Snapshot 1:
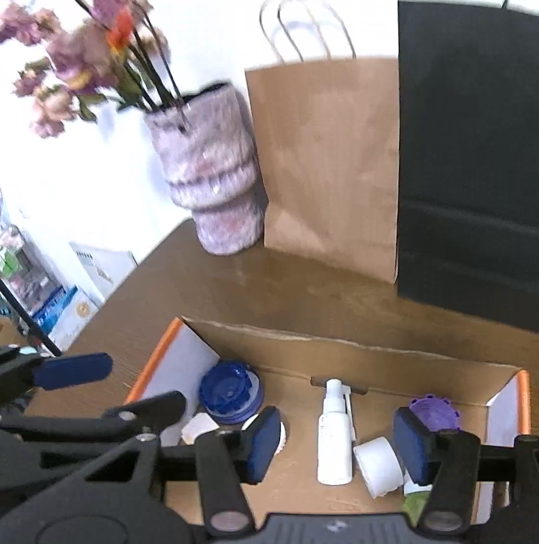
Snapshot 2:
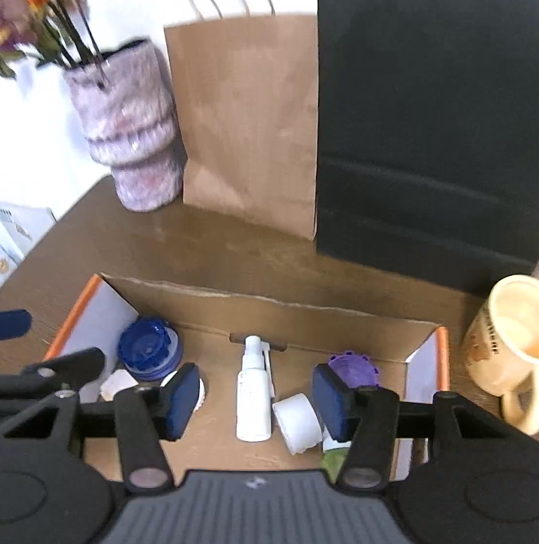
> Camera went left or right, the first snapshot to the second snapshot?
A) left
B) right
B)
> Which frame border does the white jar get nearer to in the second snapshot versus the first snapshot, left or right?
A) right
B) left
B)
